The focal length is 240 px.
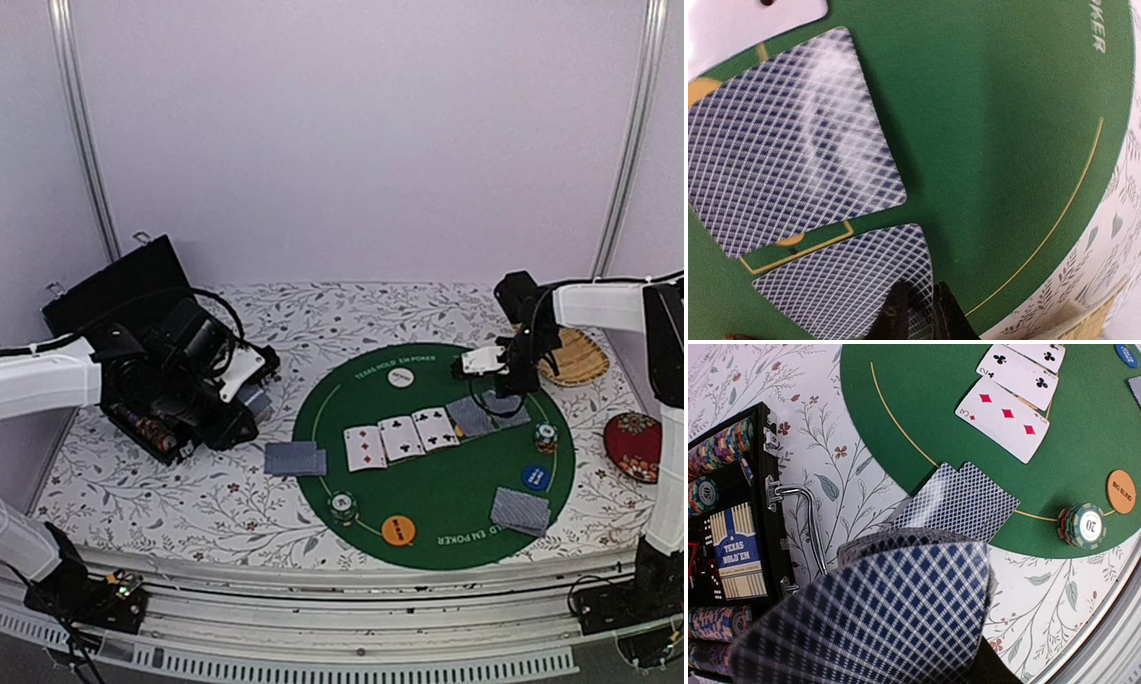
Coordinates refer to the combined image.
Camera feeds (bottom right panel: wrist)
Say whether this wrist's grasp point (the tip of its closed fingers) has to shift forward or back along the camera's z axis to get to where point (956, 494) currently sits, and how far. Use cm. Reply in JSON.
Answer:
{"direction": "forward", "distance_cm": 11.0}

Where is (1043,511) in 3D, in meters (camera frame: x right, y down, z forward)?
(0.123, 0.001, 0.205)

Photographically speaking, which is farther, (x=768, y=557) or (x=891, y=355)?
(x=891, y=355)

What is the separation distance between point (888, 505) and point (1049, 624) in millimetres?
196

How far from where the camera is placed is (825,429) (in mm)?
226

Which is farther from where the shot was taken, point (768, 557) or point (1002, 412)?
point (1002, 412)

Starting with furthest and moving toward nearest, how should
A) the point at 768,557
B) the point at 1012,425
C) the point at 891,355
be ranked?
the point at 891,355, the point at 1012,425, the point at 768,557

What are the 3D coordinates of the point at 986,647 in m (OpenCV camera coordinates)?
(0.025, 0.046, 0.069)

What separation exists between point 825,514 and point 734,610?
5.45 inches

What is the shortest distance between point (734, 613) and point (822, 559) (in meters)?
0.112

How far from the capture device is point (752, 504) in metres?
0.185

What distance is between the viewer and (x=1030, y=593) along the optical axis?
19.9 centimetres

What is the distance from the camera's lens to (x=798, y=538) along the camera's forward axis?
0.709 ft

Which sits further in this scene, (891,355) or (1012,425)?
(891,355)

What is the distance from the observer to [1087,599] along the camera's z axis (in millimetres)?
194

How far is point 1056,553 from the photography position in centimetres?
20.0

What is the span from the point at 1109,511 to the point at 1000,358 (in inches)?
8.08

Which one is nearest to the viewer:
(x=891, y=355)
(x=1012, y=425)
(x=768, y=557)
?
(x=768, y=557)

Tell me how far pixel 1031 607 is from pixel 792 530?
243mm

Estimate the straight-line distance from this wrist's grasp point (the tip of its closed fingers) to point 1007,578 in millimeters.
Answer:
138

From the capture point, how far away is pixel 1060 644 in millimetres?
191

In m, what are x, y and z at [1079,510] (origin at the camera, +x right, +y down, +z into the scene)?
(0.140, 0.000, 0.170)

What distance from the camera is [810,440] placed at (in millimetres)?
225

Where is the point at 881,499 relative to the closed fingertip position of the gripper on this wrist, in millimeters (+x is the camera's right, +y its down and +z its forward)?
(-29, -62, 121)

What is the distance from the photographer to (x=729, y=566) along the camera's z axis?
0.622ft

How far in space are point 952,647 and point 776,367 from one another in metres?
0.342

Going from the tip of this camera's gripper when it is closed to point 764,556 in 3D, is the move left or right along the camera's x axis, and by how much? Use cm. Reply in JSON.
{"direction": "left", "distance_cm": 13.2}
